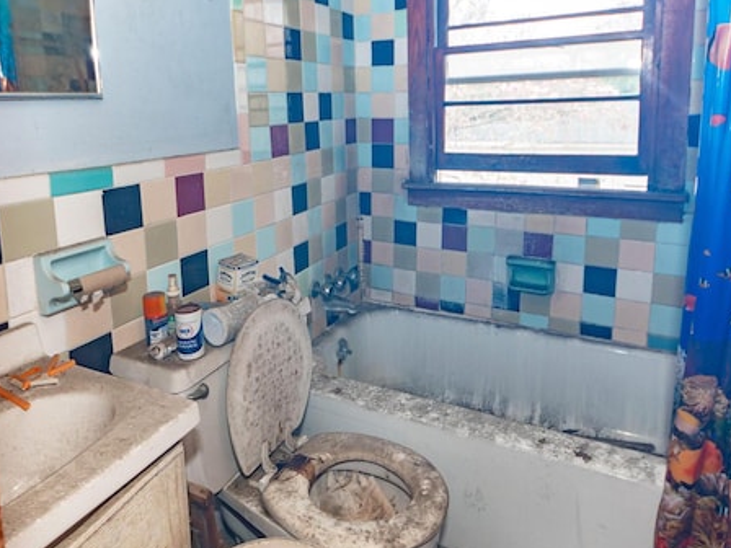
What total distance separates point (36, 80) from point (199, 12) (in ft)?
1.75

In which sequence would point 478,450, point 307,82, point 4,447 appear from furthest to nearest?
point 307,82 → point 478,450 → point 4,447

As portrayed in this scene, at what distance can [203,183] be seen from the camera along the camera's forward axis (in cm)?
169

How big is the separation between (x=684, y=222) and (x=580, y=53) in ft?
2.12

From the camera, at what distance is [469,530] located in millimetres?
1745

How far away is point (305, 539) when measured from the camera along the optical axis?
1.33 m

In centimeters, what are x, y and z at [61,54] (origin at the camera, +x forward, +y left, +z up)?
(125, 61, 44)

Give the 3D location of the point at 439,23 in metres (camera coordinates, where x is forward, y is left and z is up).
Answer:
(2.29, -0.27, 0.91)

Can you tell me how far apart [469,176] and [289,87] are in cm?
77

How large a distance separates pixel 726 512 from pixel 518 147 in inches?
51.4

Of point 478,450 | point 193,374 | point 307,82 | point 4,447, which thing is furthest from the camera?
point 307,82

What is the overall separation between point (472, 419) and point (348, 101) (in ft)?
4.31

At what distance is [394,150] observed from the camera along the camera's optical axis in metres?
2.45

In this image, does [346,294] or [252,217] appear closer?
[252,217]

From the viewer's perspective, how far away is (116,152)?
1.40m

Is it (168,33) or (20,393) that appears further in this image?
(168,33)

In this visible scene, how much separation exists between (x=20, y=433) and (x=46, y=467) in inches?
3.4

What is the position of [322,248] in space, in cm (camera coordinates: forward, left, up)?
(233, 16, 9)

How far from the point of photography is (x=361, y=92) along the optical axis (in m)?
2.45

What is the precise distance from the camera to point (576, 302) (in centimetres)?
224

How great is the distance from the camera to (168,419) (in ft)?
3.46

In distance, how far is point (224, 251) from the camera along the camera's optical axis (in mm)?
1801

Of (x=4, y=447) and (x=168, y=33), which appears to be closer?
(x=4, y=447)
